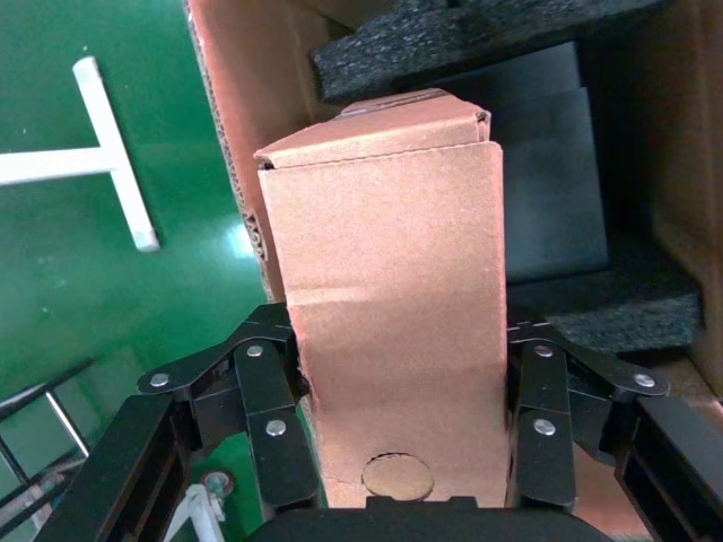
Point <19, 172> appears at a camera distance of 1.12 meters.
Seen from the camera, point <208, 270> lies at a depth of 1.52 meters.
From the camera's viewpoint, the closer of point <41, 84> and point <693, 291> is point <693, 291>.
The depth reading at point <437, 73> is 0.38 meters.
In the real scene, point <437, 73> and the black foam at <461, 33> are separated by 0.05 meters, point to point.
